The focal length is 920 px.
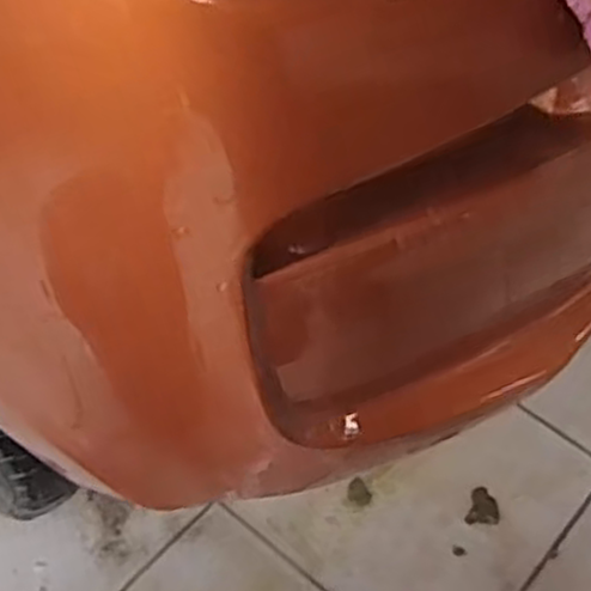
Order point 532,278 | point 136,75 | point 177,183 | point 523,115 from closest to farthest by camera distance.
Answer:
point 136,75 → point 177,183 → point 523,115 → point 532,278

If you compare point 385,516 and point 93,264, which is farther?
point 385,516

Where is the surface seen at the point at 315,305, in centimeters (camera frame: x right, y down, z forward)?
(1.6, 0.8, 72.3)

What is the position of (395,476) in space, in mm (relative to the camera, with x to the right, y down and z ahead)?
(106, 192, 960)

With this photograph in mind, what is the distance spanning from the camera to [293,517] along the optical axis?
937mm

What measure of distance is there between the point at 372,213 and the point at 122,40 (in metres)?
0.146

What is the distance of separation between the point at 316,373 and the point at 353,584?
0.273 meters

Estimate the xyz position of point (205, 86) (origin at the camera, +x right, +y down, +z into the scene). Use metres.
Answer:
(-0.036, -0.085, 0.384)

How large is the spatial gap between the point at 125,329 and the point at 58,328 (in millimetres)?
36

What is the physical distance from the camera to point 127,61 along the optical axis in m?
0.361

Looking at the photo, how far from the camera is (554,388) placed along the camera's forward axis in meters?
1.008

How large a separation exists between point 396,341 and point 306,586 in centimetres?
28.0

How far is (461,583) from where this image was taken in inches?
34.86

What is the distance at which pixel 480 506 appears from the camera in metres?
0.936

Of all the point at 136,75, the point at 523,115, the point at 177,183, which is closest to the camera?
the point at 136,75

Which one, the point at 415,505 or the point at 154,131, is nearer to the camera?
the point at 154,131

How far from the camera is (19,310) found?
50.0 cm

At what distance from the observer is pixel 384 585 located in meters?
0.888

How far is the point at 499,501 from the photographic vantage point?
3.080ft

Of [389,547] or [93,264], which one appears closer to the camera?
[93,264]

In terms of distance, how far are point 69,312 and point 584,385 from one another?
2.243ft

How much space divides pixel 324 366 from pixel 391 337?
0.073 meters

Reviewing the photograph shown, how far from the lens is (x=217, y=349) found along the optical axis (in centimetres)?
52.3
